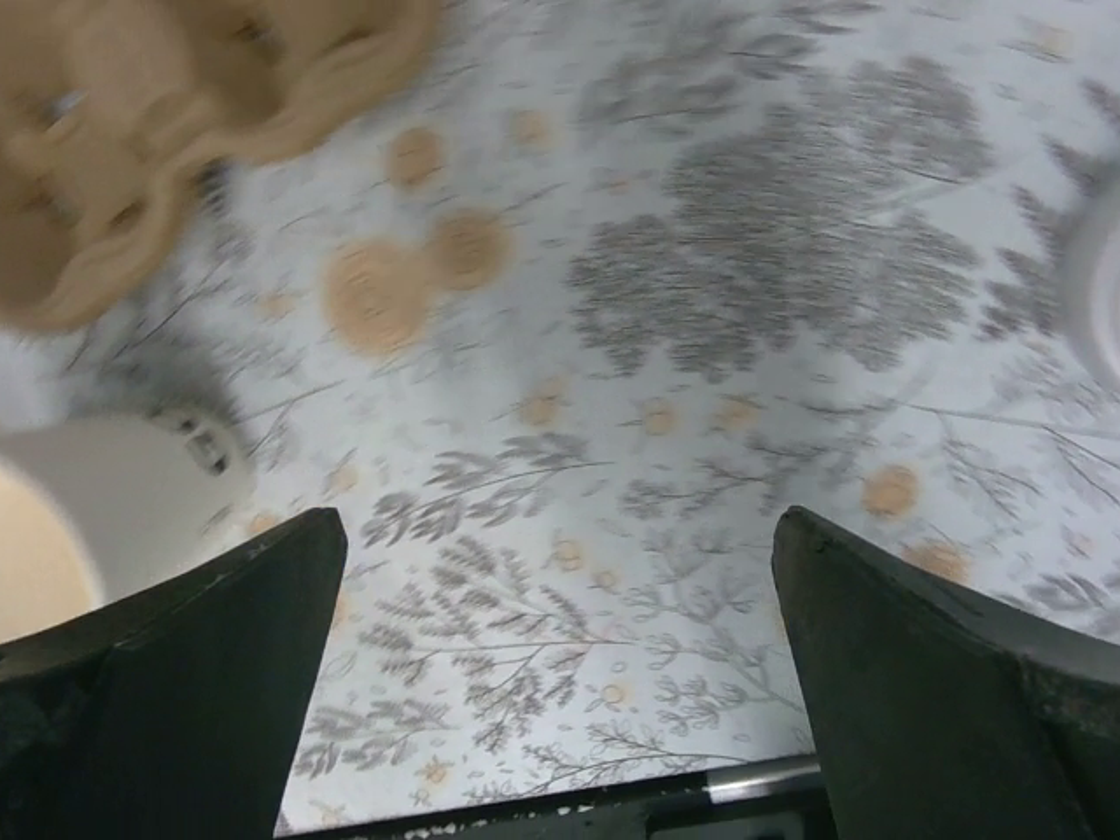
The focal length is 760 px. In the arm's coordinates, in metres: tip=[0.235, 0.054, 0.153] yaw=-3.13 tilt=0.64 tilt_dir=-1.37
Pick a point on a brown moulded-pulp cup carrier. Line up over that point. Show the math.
Brown moulded-pulp cup carrier: pixel (48, 109)
Going straight down, the gripper lands at: (614, 380)
Gap right in the picture: about -0.216 m
Gap up in the picture: about 0.104 m
Picture right, in the arm's axes = (cos(yaw), sin(yaw)) = (cos(-3.13), sin(-3.13)) = (-1.000, -0.012)
Picture up, in the arm's axes = (-sin(yaw), cos(yaw)) = (0.012, -1.000)
Move = gap right * picture right + gap up * picture up = -0.216 * (-1.000, -0.012) + 0.104 * (0.012, -1.000) = (0.217, -0.101) m
New position = tip + move = (0.235, 0.054) + (0.217, -0.101) = (0.452, -0.047) m
Distance to move = sqrt(0.217^2 + (-0.101)^2) = 0.239 m
Lined up already (within 0.02 m)? 0.239 >= 0.02, so no
